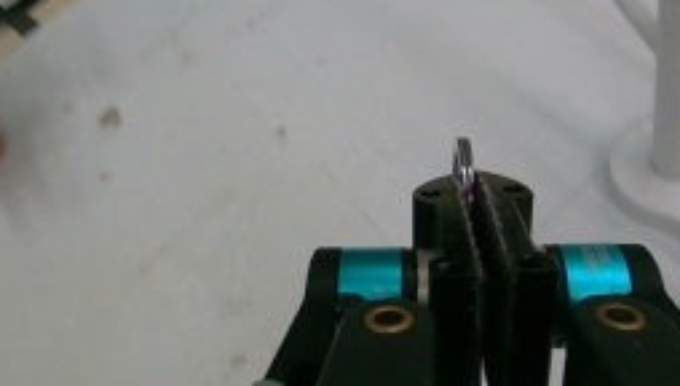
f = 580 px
What depth does the camera see point (228,95) at?
around 41.5 cm
the depth at point (389,285)?
around 8.6 cm
distance from point (389,285) to point (247,186)?
around 28.7 cm
point (247,186) further than 90 cm from cam
no
closest to cam between point (579,105) and point (574,264)?
point (574,264)
Find the distance between point (496,54) and the camera.
around 33.8 cm
Find the distance between point (223,336) and the camera.
around 31.8 cm
What's the as-the-crow-flies distance from point (223,336) to point (574,264)?
around 26.3 cm
